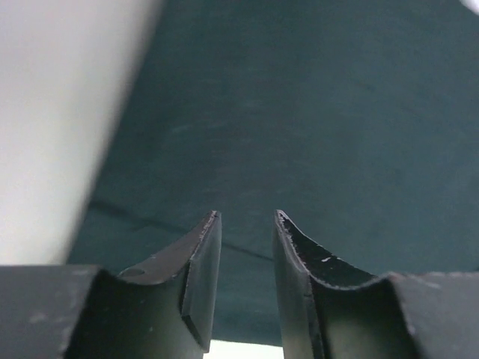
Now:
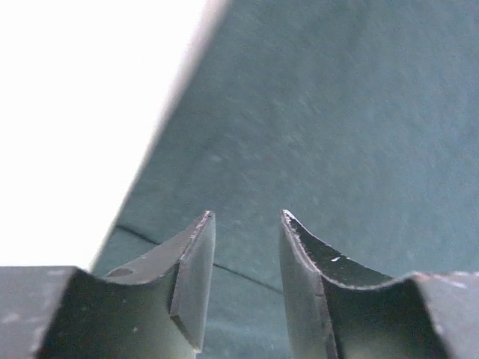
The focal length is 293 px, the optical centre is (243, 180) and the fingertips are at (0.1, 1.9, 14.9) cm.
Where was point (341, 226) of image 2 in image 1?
[309, 187]
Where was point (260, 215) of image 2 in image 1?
[229, 181]
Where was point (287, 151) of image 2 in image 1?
[248, 117]
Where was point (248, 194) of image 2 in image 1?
[215, 161]
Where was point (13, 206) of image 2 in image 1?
out of view
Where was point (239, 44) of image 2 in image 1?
[189, 15]
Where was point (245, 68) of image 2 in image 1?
[199, 39]
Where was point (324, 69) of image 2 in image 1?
[275, 35]
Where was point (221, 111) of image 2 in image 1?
[179, 82]
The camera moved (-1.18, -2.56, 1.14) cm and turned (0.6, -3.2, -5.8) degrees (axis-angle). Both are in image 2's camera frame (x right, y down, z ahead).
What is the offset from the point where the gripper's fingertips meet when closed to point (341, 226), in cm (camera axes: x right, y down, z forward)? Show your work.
Match in image 1: (309, 187)
Lens distortion: small
With the camera's turn undone = (309, 187) rotated by (-0.6, 3.2, 5.8) degrees = (325, 198)
Shift in y = 198 - 226 = -28 px
Pixels from centre = 198 - 180 = 18 px
Depth = (focal length * move down - pixels from centre * move ahead) / shift = (293 * (-2.56) - 18 * 1.14) / (-28) = (-750.08 - 20.52) / (-28) = -770.6 / (-28) = 27.5 cm
Right of the camera = (x - centre x) * depth / focal length = (341 - 243) * 27.5 / 293 = 9.2 cm
Down from the camera = (y - centre y) * depth / focal length = (226 - 180) * 27.5 / 293 = 4.3 cm
Offset = (right, down, depth) - fingertips = (9.2, 4.3, 27.5) - (0.1, 1.9, 14.9) = (9.1, 2.4, 12.6) cm
Between the fingers? no
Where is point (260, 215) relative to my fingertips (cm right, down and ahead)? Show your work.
Match in image 1: (229, 181)
Lens distortion: small
With the camera's turn undone = (229, 181) rotated by (-0.6, 3.2, 5.8) degrees = (245, 183)
Shift in y = 183 - 215 = -32 px
Pixels from centre = 183 - 180 = 3 px
Depth = (focal length * move down - pixels from centre * move ahead) / shift = (293 * (-2.56) - 3 * 1.14) / (-32) = (-750.08 - 3.42) / (-32) = -753.5 / (-32) = 23.5 cm
Right of the camera = (x - centre x) * depth / focal length = (260 - 243) * 23.5 / 293 = 1.4 cm
Down from the camera = (y - centre y) * depth / focal length = (215 - 180) * 23.5 / 293 = 2.8 cm
Offset = (right, down, depth) - fingertips = (1.4, 2.8, 23.5) - (0.1, 1.9, 14.9) = (1.3, 0.9, 8.6) cm
Between the fingers? no
